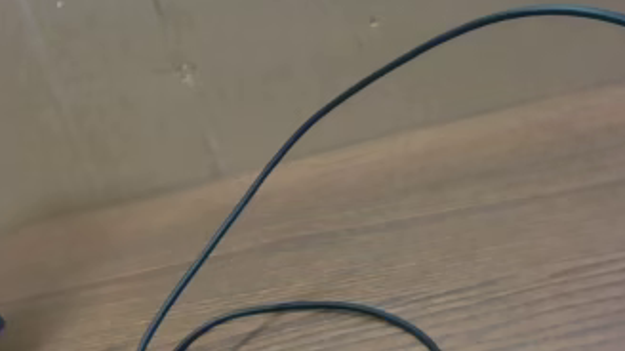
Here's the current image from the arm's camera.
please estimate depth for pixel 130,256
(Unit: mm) 561 mm
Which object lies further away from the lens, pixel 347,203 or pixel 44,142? Pixel 44,142
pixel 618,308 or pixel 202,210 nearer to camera Pixel 618,308
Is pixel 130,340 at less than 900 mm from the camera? Yes
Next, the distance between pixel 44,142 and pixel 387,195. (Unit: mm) 388 mm
